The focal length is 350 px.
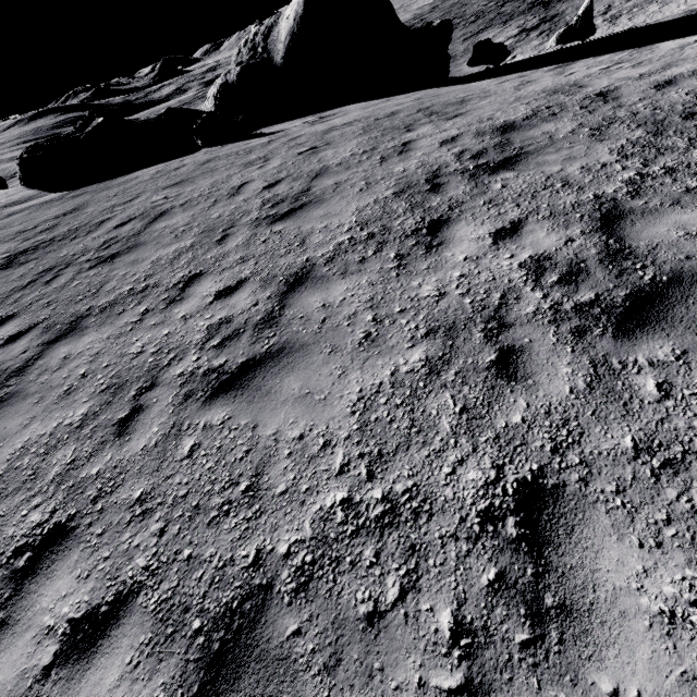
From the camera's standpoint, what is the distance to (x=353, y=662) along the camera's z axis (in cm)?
207

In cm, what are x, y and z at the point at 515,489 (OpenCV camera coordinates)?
(119, 100, 248)

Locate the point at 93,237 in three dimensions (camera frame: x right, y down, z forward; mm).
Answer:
(-6469, -2800, 8828)

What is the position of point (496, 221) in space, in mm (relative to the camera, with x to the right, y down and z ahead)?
(2081, -1789, 4914)

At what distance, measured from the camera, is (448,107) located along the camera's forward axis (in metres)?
10.2

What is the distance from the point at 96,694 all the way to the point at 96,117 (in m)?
47.0

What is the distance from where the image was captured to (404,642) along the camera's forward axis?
6.80 feet

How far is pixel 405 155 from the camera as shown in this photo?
24.7 feet

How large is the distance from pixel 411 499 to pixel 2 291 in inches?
396

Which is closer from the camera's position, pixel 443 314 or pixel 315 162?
pixel 443 314

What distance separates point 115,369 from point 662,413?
5.89 meters

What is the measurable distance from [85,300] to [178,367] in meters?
3.62

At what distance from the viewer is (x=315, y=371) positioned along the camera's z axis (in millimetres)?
3762

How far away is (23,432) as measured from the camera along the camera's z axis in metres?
4.32

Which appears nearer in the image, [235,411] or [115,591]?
[115,591]

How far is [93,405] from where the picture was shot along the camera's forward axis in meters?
4.33

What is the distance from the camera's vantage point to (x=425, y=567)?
230cm

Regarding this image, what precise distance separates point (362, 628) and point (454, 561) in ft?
2.34

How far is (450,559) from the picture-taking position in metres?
2.29

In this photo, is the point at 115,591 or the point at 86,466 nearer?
the point at 115,591

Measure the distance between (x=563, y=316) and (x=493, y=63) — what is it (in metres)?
18.5

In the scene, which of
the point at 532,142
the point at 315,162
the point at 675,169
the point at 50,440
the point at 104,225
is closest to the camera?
the point at 50,440

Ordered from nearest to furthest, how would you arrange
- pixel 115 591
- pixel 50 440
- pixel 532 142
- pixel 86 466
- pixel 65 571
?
pixel 115 591 → pixel 65 571 → pixel 86 466 → pixel 50 440 → pixel 532 142
